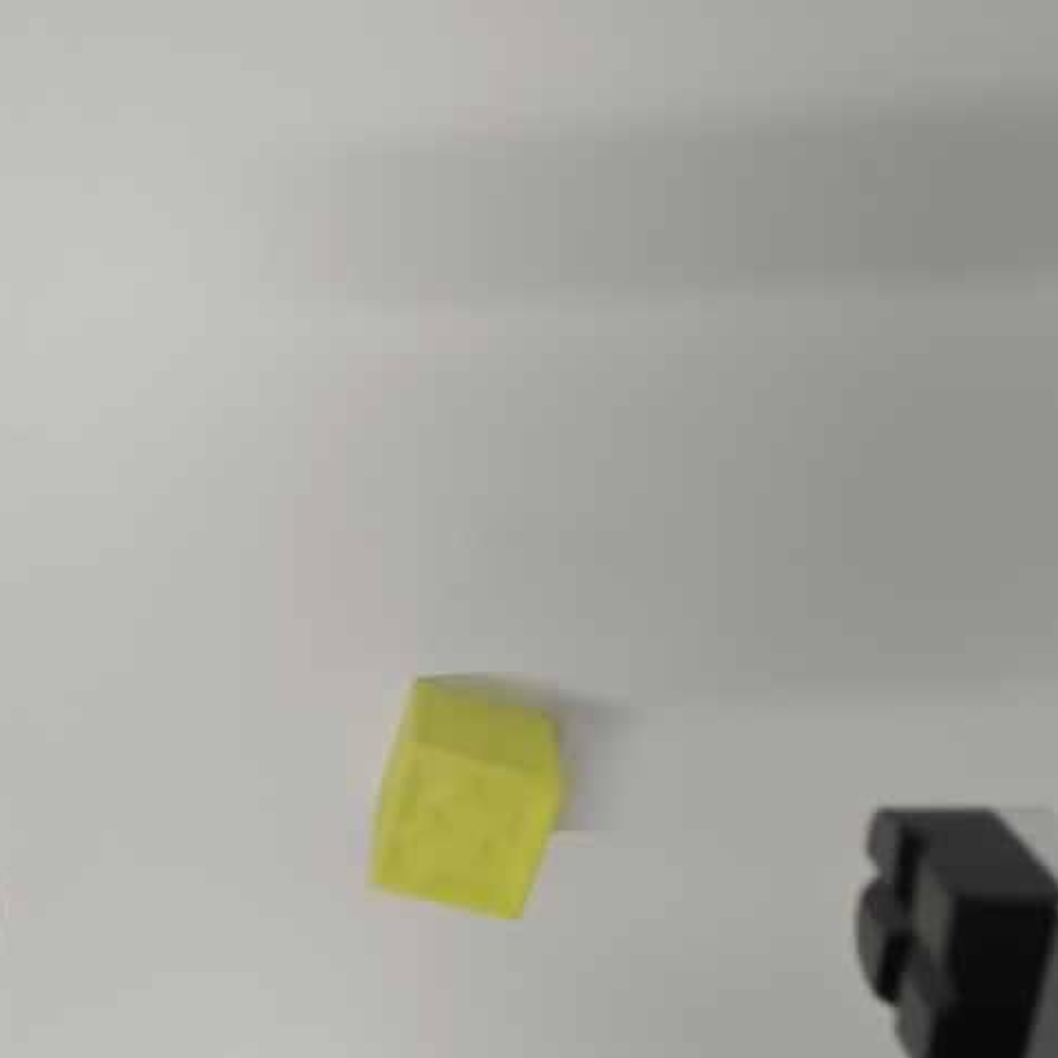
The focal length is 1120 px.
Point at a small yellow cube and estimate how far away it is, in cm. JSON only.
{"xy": [473, 785], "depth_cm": 37.2}
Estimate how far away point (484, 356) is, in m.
0.383
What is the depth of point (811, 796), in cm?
43.1
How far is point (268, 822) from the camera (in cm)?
43.6
